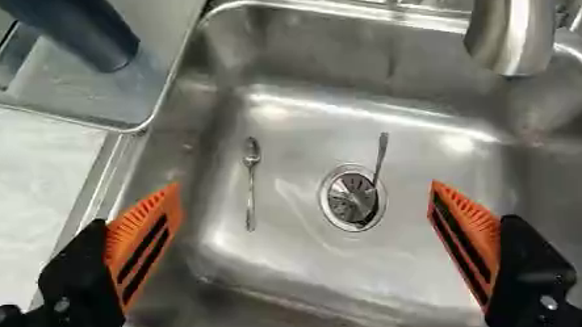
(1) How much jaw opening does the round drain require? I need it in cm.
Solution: Side to side, the width of the round drain is about 11.2 cm.
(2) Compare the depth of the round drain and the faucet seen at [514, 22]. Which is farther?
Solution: When the round drain and the faucet seen at [514, 22] are compared by camera distance, the farther is the round drain.
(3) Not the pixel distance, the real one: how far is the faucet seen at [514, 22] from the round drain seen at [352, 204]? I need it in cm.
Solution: The distance from the faucet seen at [514, 22] to the round drain seen at [352, 204] is 40.7 cm.
